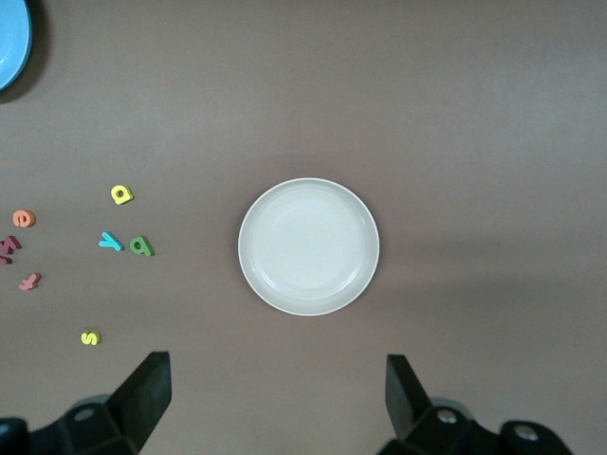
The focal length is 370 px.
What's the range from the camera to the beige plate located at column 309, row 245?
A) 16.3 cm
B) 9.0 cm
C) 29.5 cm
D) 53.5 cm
D
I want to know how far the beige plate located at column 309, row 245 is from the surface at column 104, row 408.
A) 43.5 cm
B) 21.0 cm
A
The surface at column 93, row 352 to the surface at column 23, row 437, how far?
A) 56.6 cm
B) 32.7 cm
A
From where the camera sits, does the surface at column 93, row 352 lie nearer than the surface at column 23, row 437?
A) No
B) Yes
A
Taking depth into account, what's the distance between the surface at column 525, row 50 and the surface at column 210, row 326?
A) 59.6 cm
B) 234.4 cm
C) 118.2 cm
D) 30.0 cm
A
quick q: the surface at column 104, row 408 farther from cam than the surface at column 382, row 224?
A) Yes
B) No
B
